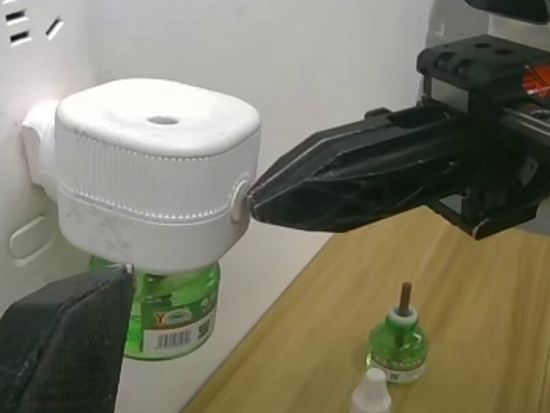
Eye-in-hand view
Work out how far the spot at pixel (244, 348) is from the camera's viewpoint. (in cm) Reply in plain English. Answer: Relative to the camera, the spot at pixel (244, 348) sits at a depth of 46.4 cm.
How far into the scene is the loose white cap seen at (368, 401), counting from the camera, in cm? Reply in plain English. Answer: The loose white cap seen at (368, 401) has a depth from the camera of 39.6 cm.
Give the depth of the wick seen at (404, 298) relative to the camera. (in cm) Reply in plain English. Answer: In this image, the depth of the wick seen at (404, 298) is roughly 41.8 cm.
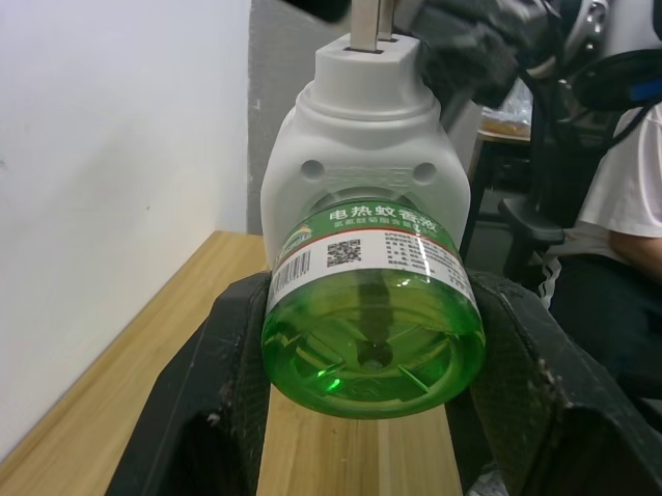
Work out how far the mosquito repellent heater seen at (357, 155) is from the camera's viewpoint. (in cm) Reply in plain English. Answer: Relative to the camera, the mosquito repellent heater seen at (357, 155) sits at a depth of 9.5 cm.
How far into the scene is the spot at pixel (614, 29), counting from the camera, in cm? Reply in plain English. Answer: The spot at pixel (614, 29) has a depth from the camera of 24.2 cm.
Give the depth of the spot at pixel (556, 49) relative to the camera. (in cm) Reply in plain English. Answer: In this image, the depth of the spot at pixel (556, 49) is roughly 24.7 cm.
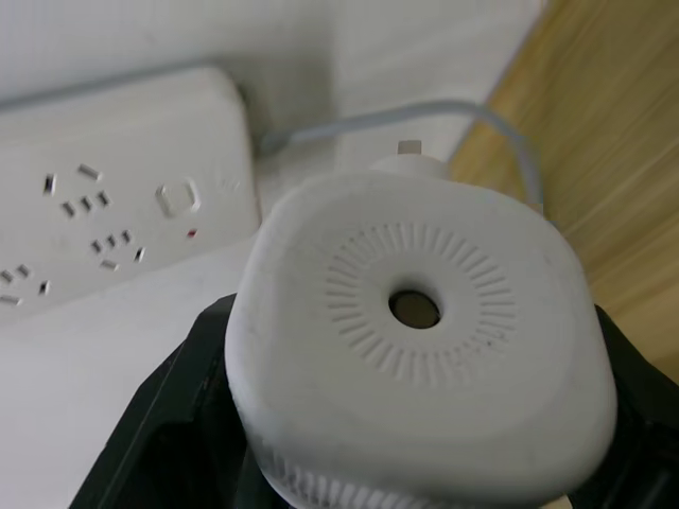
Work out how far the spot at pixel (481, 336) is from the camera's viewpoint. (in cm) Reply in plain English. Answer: Relative to the camera, the spot at pixel (481, 336) sits at a depth of 6.4 cm.
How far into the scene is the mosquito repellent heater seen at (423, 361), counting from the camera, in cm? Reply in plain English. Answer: The mosquito repellent heater seen at (423, 361) has a depth from the camera of 6.2 cm.
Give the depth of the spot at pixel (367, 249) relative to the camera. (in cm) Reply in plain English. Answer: In this image, the depth of the spot at pixel (367, 249) is roughly 6.9 cm.
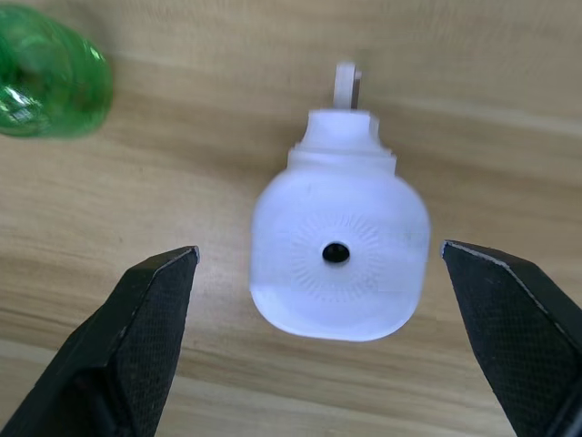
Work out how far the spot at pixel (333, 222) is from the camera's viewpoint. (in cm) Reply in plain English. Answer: Relative to the camera, the spot at pixel (333, 222) sits at a depth of 9.8 cm.
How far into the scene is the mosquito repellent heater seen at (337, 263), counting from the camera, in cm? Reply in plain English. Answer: The mosquito repellent heater seen at (337, 263) has a depth from the camera of 10.1 cm.
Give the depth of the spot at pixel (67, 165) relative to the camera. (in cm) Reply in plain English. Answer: In this image, the depth of the spot at pixel (67, 165) is roughly 14.5 cm.
